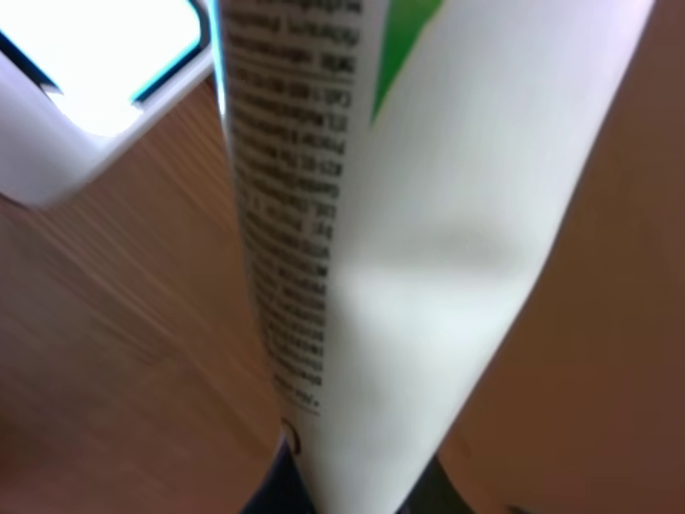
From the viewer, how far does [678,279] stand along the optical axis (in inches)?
12.14

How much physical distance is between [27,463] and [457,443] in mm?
449

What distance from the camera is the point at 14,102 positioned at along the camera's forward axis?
7.57 inches

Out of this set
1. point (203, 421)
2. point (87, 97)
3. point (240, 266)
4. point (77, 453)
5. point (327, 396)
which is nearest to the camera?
point (327, 396)

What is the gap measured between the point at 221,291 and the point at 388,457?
0.872 ft

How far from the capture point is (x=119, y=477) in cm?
25.3

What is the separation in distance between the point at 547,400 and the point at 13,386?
0.44 meters

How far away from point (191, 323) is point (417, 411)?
25.4 centimetres

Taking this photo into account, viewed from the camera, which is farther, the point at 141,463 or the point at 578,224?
the point at 578,224

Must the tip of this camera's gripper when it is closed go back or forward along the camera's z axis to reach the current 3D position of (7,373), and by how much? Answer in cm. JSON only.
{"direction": "forward", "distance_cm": 12.7}

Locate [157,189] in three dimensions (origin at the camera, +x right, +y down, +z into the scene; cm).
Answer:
(-11.5, -4.3, 29.3)

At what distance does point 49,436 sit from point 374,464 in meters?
0.23

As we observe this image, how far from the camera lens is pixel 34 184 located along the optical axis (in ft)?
0.77

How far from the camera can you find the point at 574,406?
0.45 m

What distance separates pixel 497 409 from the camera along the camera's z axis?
19.71 inches

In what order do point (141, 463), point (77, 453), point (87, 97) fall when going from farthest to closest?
point (141, 463) > point (77, 453) > point (87, 97)

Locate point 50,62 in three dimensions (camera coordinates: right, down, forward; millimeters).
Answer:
(-120, -80, 192)

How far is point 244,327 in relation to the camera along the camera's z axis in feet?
1.08

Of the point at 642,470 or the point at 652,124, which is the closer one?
the point at 652,124

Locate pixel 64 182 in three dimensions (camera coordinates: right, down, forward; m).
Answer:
(-0.134, -0.036, 0.226)

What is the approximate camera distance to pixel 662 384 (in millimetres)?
386

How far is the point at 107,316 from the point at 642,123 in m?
0.32

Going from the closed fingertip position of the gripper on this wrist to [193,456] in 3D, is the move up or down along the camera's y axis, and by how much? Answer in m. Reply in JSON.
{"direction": "down", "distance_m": 0.089}

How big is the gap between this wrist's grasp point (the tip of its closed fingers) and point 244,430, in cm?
24.9

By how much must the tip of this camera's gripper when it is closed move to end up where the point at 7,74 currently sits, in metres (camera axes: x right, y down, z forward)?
(-0.136, -0.107, 0.091)

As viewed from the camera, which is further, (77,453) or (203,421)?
(203,421)

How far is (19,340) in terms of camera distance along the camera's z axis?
0.744 ft
